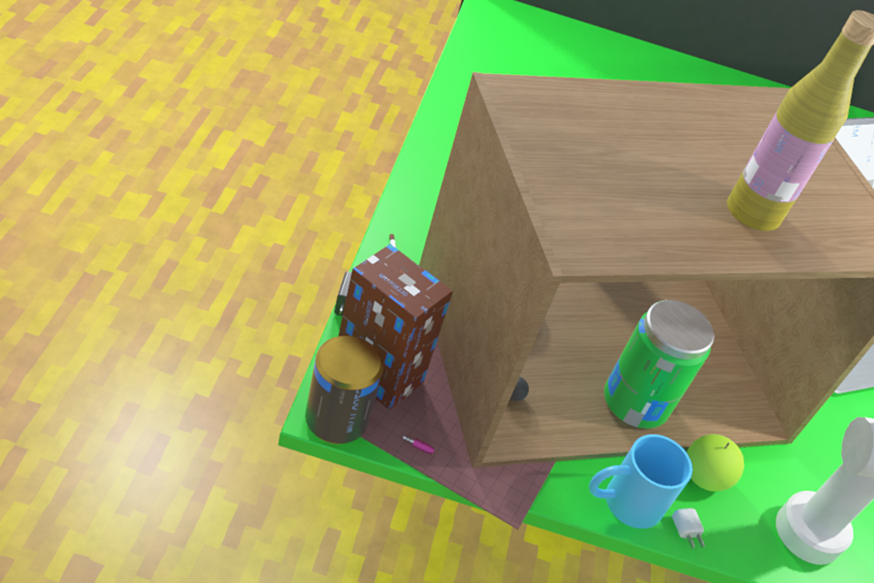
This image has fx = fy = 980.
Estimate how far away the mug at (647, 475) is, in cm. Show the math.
Actual span ~ 10.9 cm
Edge pixels: (612, 513), (678, 443)
Span in the image = sqrt((678 - 612)**2 + (513 - 443)**2) = 96 px
Distance = focal length * actual span / span in the image = 980 * 10.9 / 96 = 111.3 cm
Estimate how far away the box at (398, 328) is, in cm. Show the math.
Actual span ~ 11.1 cm
Edge pixels: (343, 311), (436, 341)
Span in the image = sqrt((436 - 343)**2 + (341 - 311)**2) = 98 px
Distance = focal length * actual span / span in the image = 980 * 11.1 / 98 = 111.0 cm
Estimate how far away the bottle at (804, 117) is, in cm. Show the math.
Actual span ~ 5.8 cm
Edge pixels: (782, 103), (835, 136)
Span in the image = sqrt((835 - 782)**2 + (136 - 103)**2) = 62 px
Distance = focal length * actual span / span in the image = 980 * 5.8 / 62 = 91.7 cm
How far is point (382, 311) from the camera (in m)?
1.07
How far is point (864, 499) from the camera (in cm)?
106.2
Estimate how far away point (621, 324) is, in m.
1.32
